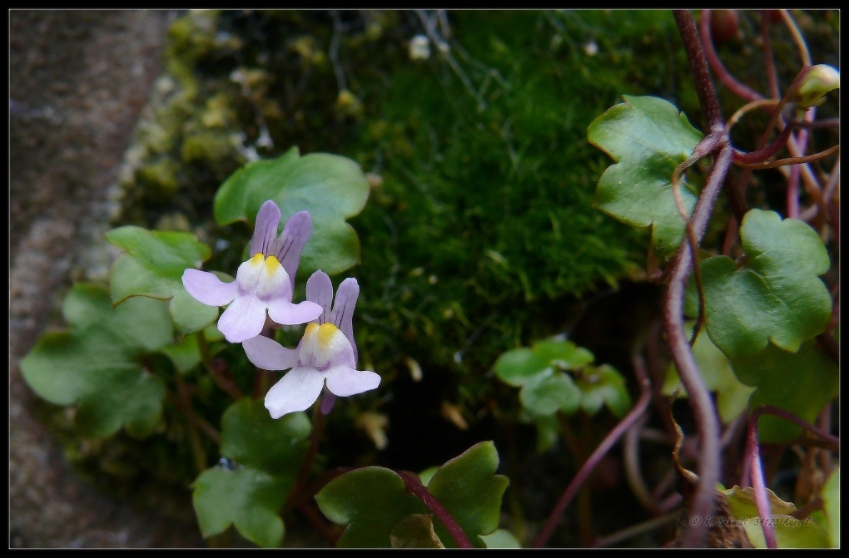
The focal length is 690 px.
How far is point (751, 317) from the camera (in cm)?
7.4
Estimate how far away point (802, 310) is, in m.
0.074
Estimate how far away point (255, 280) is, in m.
0.072
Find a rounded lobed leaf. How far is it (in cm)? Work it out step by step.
Position in the image: (644, 166)
Endpoints: (636, 96), (658, 251)
Size in pixels = √((658 − 636)² + (251 − 96)²) = 157 px
Real size ≈ 1.7 cm
Depth = focal length × real size ÷ size in pixels = 690 × 1.7 ÷ 157 = 7.5 cm
